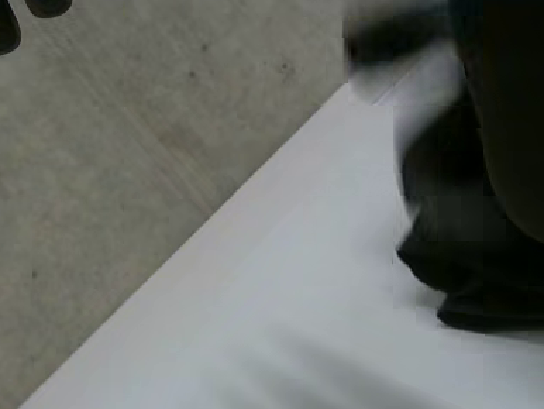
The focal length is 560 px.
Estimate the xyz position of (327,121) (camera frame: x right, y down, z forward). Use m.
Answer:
(0.069, -0.105, 0.708)

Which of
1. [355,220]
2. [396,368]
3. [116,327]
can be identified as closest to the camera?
[396,368]

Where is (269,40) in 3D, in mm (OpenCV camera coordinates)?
(-3, -224, 748)

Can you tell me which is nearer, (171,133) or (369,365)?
(369,365)

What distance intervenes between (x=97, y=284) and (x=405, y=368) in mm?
454

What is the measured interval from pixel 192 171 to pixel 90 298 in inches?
7.92

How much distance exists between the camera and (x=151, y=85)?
0.675 m

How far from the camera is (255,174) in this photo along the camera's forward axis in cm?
73.4

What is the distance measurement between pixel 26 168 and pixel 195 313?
0.902ft

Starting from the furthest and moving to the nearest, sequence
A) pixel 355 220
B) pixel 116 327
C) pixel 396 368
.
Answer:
1. pixel 116 327
2. pixel 355 220
3. pixel 396 368

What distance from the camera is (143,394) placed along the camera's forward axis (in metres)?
0.456

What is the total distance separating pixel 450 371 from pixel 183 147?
48.7 centimetres

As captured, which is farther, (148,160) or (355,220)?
(148,160)

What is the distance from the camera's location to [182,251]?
2.225 ft

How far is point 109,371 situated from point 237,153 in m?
0.327

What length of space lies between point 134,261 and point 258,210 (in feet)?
0.586

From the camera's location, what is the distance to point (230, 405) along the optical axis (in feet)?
1.205

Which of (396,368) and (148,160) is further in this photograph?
(148,160)

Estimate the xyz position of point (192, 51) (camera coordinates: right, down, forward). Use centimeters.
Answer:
(-10.2, -19.7, 69.7)

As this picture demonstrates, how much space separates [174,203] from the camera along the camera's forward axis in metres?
0.698

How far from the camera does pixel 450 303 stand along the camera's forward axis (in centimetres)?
31.1

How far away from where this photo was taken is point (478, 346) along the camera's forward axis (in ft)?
0.933

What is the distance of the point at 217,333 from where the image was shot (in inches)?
17.82
